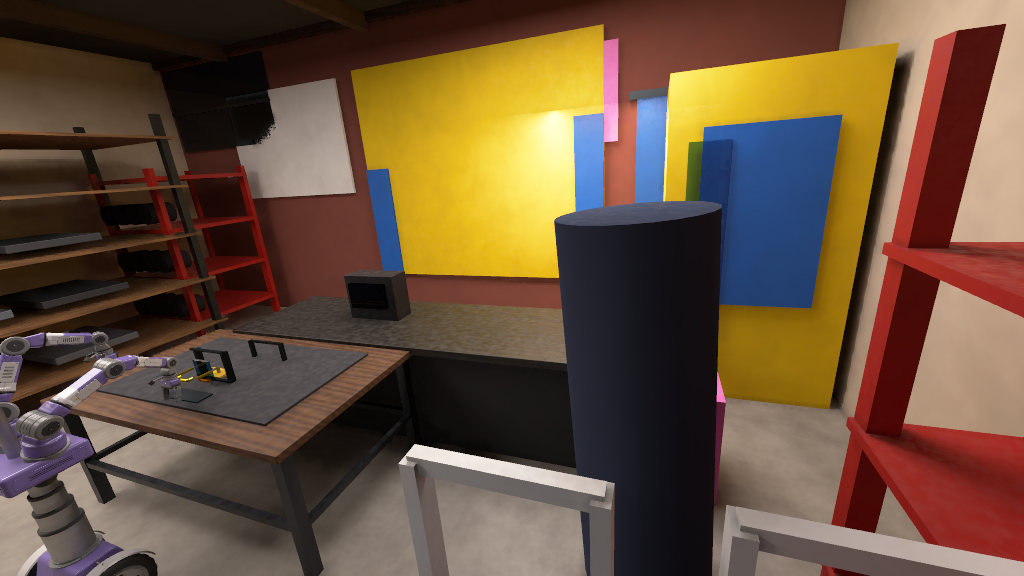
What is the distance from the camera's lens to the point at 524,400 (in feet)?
9.399

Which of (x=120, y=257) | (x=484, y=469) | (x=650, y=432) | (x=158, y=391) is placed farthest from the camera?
(x=120, y=257)

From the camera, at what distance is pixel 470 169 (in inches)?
200.19

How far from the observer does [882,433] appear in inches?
57.64

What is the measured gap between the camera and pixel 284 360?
2.900 meters

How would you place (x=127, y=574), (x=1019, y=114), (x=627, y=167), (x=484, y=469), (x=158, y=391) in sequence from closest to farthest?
(x=484, y=469) < (x=1019, y=114) < (x=127, y=574) < (x=158, y=391) < (x=627, y=167)

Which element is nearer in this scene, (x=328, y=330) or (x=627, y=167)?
(x=328, y=330)

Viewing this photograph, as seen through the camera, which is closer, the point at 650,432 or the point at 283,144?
the point at 650,432

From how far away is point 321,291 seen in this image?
6.675 meters

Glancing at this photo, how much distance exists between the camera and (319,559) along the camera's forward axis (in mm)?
2254

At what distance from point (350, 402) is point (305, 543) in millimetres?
748

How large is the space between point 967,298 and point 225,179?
8646 mm

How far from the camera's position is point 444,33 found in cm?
475.2

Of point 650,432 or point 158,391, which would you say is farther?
point 158,391

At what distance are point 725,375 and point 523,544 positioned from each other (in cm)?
229.3

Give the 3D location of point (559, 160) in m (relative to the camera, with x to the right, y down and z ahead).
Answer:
(0.558, -1.498, 4.687)

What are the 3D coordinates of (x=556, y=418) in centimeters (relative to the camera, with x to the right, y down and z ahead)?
(31.5, 92.2, 282.0)

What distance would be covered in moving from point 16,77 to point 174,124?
174.2 centimetres

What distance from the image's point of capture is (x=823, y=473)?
105.99 inches

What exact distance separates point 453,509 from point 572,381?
1.511 metres

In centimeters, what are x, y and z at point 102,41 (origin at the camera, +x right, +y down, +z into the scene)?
(-538.1, -323.9, 524.2)

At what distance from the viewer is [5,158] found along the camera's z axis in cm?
492.3

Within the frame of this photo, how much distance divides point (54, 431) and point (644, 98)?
16.396 feet
